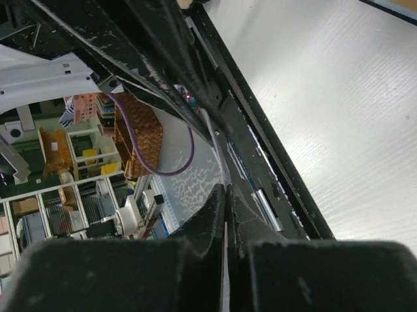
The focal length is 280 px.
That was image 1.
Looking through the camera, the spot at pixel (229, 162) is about 49.2 cm away.
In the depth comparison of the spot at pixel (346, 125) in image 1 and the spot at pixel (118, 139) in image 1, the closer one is the spot at pixel (346, 125) in image 1.
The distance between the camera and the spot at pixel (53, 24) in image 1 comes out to 15.0 cm.
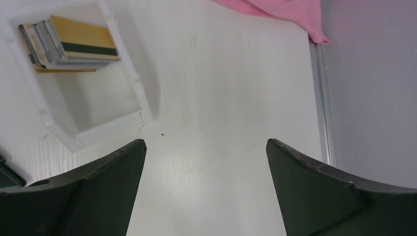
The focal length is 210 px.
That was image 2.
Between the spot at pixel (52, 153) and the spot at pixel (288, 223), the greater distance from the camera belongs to the spot at pixel (52, 153).
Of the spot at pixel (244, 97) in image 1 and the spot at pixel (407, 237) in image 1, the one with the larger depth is the spot at pixel (244, 97) in image 1.
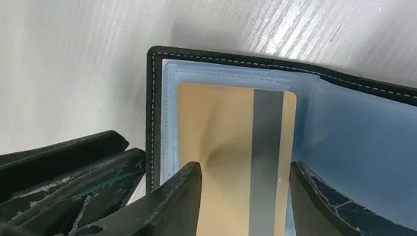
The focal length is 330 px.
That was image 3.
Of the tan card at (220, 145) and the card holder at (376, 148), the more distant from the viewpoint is the tan card.
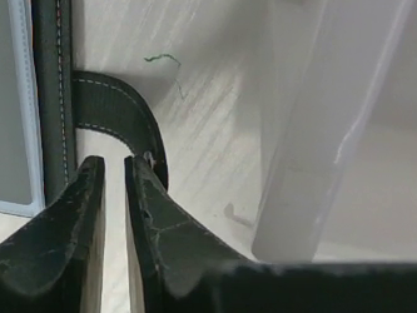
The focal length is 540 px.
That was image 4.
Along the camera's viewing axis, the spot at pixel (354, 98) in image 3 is 12.4 cm out.
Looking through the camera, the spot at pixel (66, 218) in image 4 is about 9.6 cm away.
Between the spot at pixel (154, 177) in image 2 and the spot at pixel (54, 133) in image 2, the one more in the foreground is the spot at pixel (54, 133) in image 2.
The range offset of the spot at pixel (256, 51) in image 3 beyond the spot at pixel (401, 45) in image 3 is 3.1 cm.
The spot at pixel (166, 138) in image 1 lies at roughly 73.1 cm from the camera.
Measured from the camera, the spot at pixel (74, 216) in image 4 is 9.8 cm away.
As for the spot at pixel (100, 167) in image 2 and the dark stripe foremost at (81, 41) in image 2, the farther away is the dark stripe foremost at (81, 41) in image 2.
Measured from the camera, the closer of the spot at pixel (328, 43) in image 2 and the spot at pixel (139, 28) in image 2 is the spot at pixel (139, 28) in image 2.
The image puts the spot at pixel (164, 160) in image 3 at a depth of 17.2 cm.
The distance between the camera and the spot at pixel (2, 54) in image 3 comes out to 24.9 cm.
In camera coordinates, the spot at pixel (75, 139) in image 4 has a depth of 17.8 cm.
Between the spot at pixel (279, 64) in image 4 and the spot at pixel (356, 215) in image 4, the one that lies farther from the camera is the spot at pixel (356, 215) in image 4.
